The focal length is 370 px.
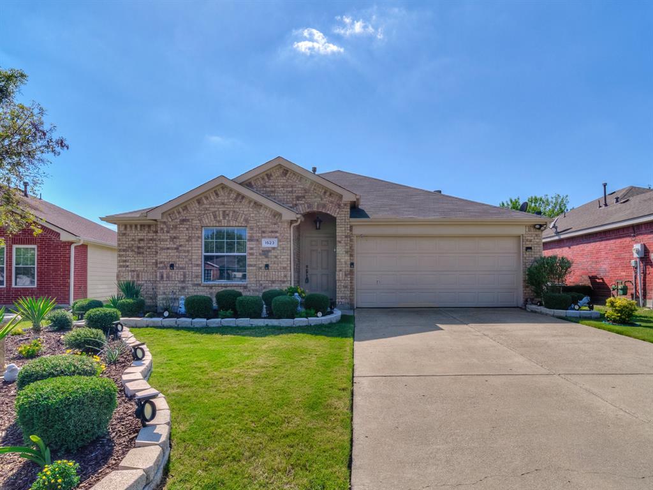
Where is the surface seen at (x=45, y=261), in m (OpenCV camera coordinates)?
(-10.27, 0.62, 13.38)

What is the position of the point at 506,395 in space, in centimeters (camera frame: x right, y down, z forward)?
(209, 176, 426)

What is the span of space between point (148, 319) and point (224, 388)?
5.49 meters

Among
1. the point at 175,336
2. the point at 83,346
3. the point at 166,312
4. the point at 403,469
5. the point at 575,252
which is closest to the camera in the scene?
the point at 403,469

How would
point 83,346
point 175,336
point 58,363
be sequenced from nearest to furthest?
point 58,363
point 83,346
point 175,336

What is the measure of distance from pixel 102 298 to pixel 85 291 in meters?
1.82

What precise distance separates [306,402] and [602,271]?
1535cm

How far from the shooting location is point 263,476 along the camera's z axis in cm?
276

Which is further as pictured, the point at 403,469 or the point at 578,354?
the point at 578,354

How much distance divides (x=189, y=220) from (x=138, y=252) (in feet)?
7.10

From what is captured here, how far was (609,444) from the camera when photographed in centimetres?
318

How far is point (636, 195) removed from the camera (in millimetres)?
16250

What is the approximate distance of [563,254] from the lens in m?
17.4

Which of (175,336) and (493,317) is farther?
(493,317)

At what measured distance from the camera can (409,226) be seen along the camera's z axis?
1153 cm

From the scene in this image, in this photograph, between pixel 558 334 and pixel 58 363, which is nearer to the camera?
pixel 58 363

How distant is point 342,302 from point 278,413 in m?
7.69

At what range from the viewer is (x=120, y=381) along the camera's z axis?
14.1 ft

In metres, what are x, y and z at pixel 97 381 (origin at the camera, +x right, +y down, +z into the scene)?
(-1.93, 1.15, 3.08)

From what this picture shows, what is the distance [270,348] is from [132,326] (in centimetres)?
441

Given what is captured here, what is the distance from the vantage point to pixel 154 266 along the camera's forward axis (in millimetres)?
11297

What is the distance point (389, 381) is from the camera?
15.7ft

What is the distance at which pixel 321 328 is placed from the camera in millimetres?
8242
